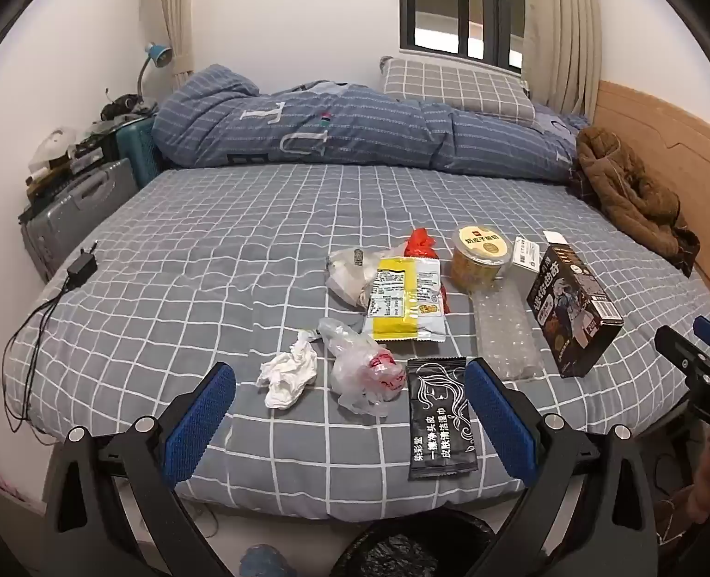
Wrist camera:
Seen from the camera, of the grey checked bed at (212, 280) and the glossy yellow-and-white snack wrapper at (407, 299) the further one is the grey checked bed.
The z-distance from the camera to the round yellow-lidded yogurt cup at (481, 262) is 33.7 centimetres.
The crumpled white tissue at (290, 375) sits 22.8 centimetres from the camera.
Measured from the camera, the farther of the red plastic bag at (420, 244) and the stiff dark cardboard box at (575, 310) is the red plastic bag.
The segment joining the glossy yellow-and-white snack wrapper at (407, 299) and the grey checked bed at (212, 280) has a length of 27.4 centimetres.
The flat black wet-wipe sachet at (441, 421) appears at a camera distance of 23.1 centimetres.
